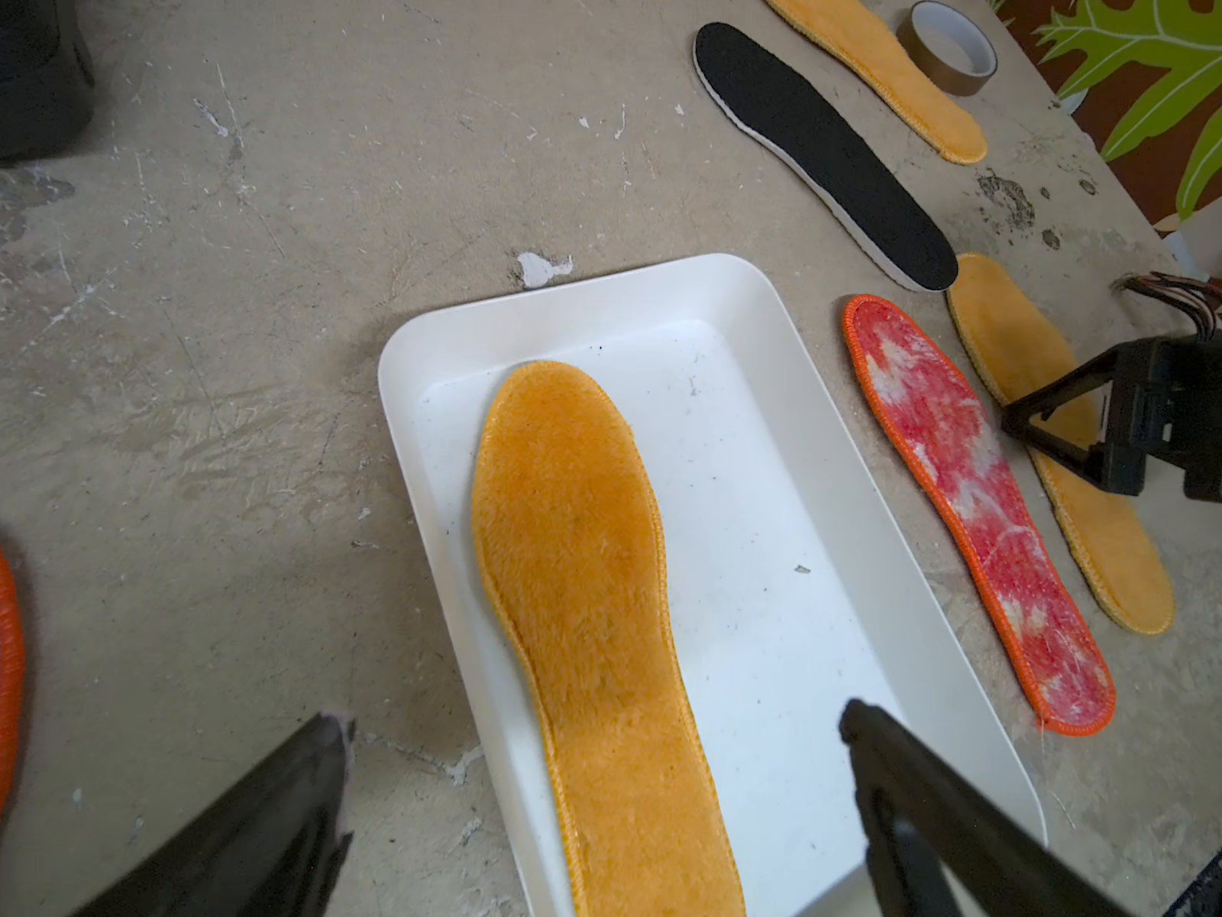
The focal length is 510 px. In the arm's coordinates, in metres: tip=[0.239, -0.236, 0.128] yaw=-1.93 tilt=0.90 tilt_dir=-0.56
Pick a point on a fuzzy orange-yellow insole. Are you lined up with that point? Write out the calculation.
Fuzzy orange-yellow insole: pixel (568, 526)
Where the gripper would land if lowered vertically: (536, 713)
Error right in the image ≈ 0.009 m
Error up in the image ≈ 0.066 m
Image right, in the arm's axes = (cos(yaw), sin(yaw)) = (cos(-1.93), sin(-1.93)) = (-0.352, -0.936)
Image up, in the arm's axes = (-sin(yaw), cos(yaw)) = (0.936, -0.352)
Move = error right × image right + error up × image up = 0.009 × (-0.352, -0.936) + 0.066 × (0.936, -0.352) = (0.059, -0.032) m
Goal = tip + move = (0.239, -0.236) + (0.059, -0.032) = (0.298, -0.268) m
Distance to move = √(0.059² + (-0.032)²) = 0.067 m
Lined up (within 0.02 m)? 0.067 ≥ 0.02, so no
